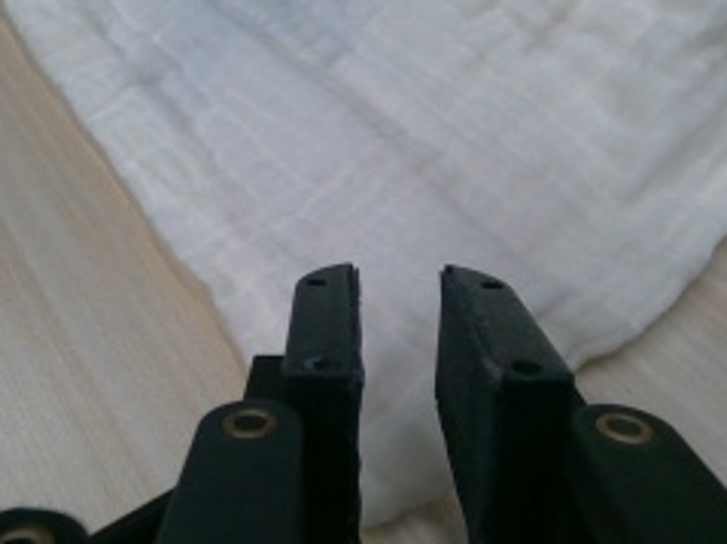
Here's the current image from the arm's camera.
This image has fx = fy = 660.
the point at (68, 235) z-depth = 159 mm.
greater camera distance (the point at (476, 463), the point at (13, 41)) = The point at (13, 41).
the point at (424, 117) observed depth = 169 mm.
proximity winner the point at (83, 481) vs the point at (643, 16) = The point at (83, 481).
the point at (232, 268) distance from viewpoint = 150 mm.
